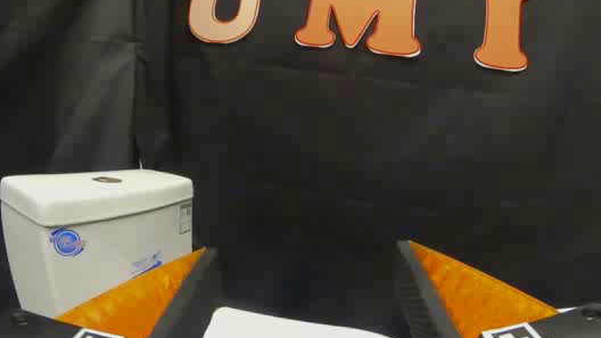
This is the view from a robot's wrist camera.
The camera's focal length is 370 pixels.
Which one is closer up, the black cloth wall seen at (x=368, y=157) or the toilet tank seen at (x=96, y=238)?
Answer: The toilet tank is the nearer one.
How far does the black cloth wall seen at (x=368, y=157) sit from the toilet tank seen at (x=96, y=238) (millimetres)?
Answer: I get 781 mm.
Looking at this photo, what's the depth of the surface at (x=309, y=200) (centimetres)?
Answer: The camera is 116 cm from the surface at (x=309, y=200).
